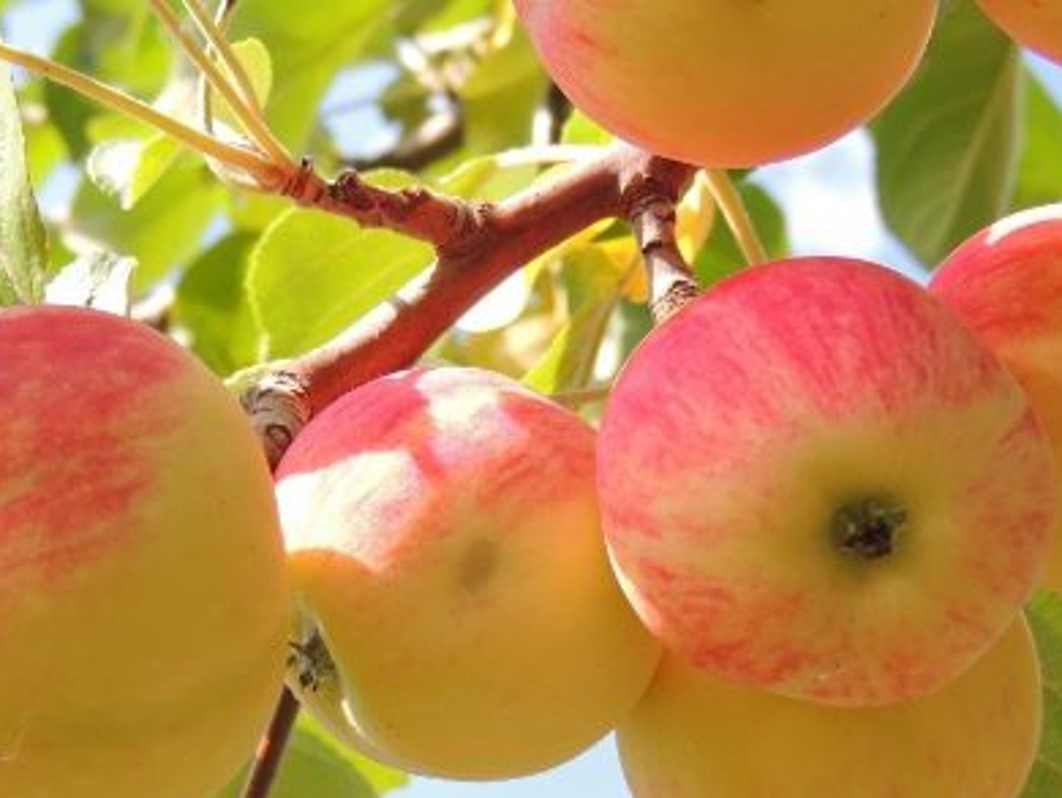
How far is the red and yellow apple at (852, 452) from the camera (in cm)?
57.8
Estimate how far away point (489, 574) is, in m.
0.60
